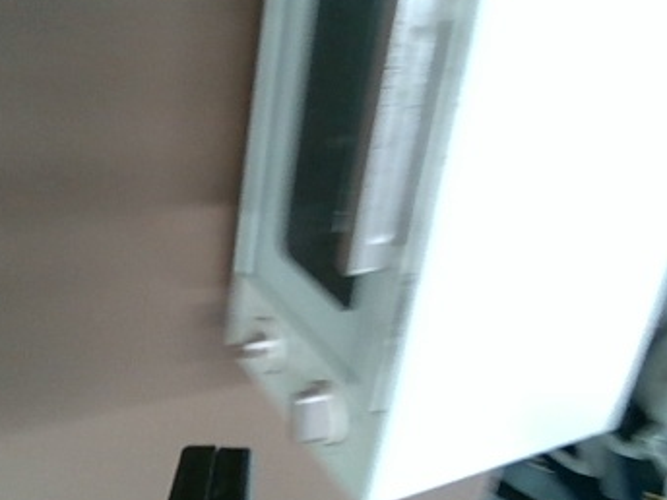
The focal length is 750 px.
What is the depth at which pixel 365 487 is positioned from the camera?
0.418 meters

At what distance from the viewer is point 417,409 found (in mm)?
404

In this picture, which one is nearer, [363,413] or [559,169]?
[559,169]

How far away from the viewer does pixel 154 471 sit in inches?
23.58

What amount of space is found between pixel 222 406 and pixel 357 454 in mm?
216

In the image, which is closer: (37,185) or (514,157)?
(514,157)

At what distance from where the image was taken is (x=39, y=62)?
1.354 feet

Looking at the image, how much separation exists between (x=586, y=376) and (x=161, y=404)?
30.7 centimetres

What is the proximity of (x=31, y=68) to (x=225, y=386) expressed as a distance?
0.980 feet

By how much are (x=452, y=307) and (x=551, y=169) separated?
8.3 cm

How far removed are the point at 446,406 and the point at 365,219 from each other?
0.442 ft

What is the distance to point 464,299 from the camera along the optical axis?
1.251ft

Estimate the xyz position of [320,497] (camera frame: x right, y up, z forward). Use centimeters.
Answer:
(-1.3, -23.9, 73.4)

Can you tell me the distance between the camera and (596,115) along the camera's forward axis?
37.1 cm

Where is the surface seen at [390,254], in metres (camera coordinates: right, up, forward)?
(0.027, -0.002, 0.359)

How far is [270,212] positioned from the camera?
0.492m

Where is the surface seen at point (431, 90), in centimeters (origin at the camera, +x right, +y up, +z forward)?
(4.2, 7.0, 32.7)

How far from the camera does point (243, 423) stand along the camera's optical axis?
631mm

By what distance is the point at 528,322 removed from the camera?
1.378ft

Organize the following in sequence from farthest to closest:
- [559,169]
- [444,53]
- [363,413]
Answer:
[363,413]
[559,169]
[444,53]

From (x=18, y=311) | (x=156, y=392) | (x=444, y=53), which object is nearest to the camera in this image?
(x=444, y=53)

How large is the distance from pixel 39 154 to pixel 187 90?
0.330 feet

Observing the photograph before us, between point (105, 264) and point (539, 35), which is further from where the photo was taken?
point (105, 264)
